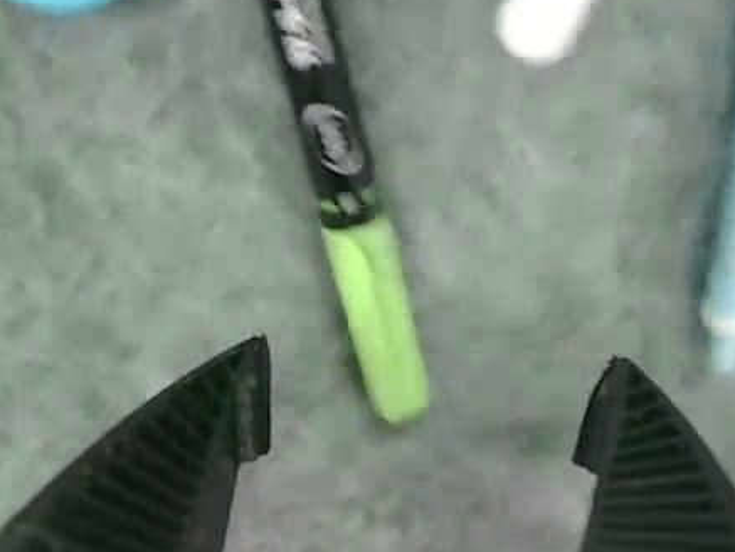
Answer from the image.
Please verify whether the lens is less than 6 cm from the point at [283, 125]. Reply YES or NO.
NO
Distance from the point at [251, 24] to the point at [66, 436]? Give it in cm.
Looks like 9 cm.
Answer this for the image: the point at [692, 153] closer to the camera than the point at [251, 24]? Reply YES or NO.
NO
How far away does the point at [128, 512] sit from the point where this was shot? Give it in cm.
Close to 9 cm.
How far does the point at [703, 159] lie from the point of view of this shot? Give it in cm.
Looks like 14 cm.
How far off is the point at [707, 22] from whoever took this picture? Give it in cm.
Roughly 13 cm from the viewpoint.
From where this photo was taken, how far away is the point at [66, 436]? Give it in cm.
Its depth is about 14 cm.
